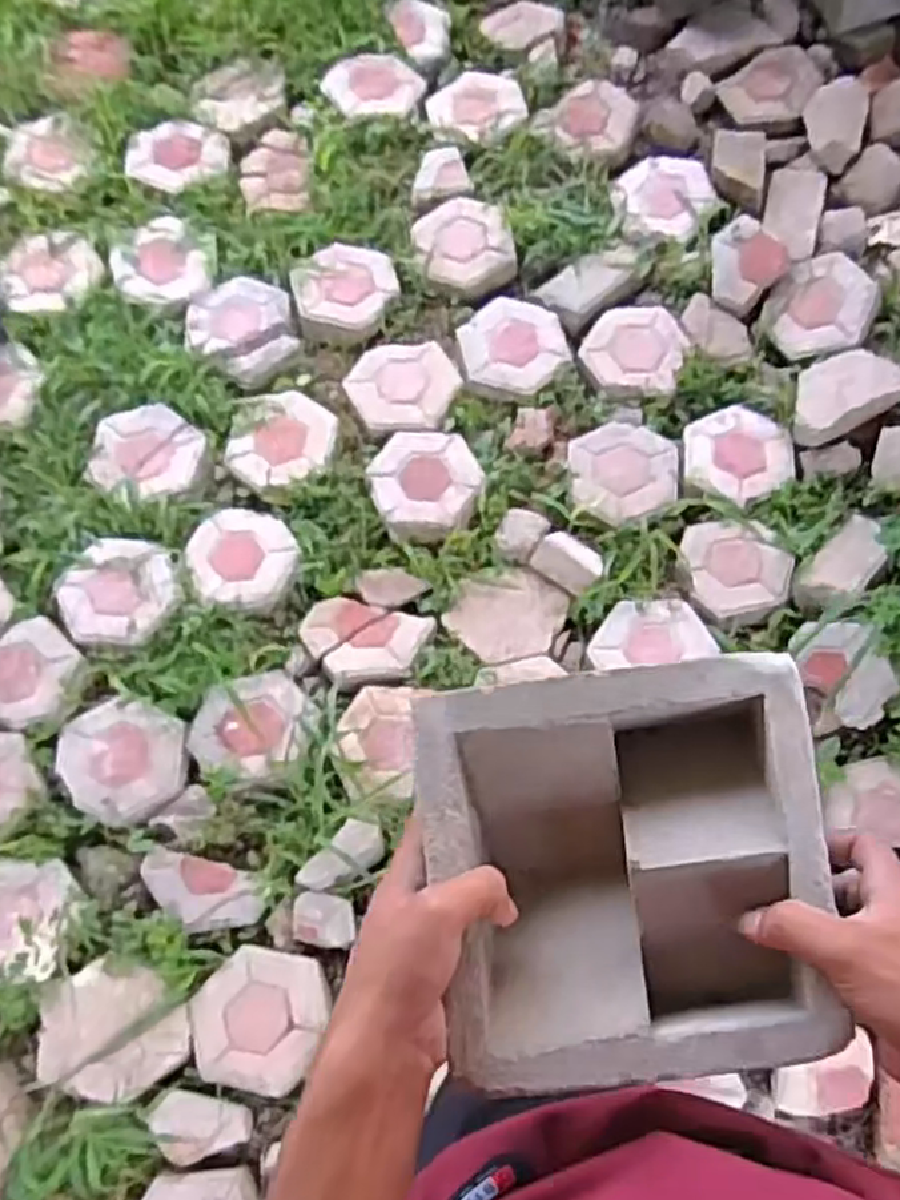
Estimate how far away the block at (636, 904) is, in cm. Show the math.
Endpoints: (605, 670), (661, 1084)
Real span ≈ 21.3 cm
Apparent span = √((661 − 605)² + (1084 − 670)²) = 418 px
Focal length ≈ 960 px
Distance from the camera = focal length × real span / apparent span = 960 × 21.3 / 418 = 48.9 cm
